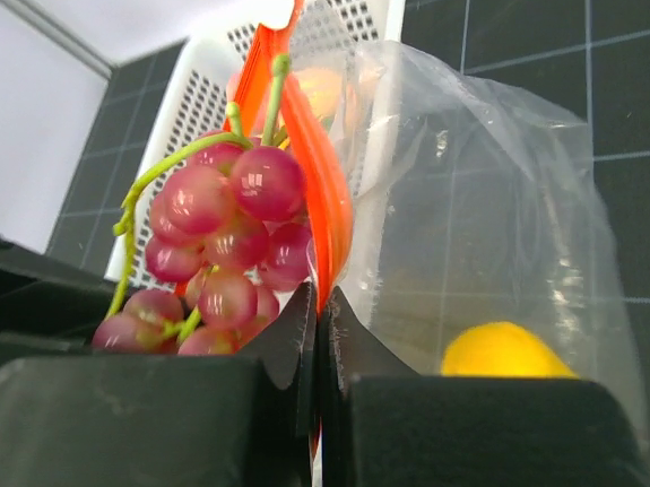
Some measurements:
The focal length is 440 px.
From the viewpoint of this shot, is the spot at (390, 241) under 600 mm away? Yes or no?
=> yes
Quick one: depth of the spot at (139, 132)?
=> approx. 682 mm
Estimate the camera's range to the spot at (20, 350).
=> approx. 117 mm
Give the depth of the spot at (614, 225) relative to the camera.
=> approx. 307 mm
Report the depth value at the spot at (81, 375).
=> approx. 34 mm
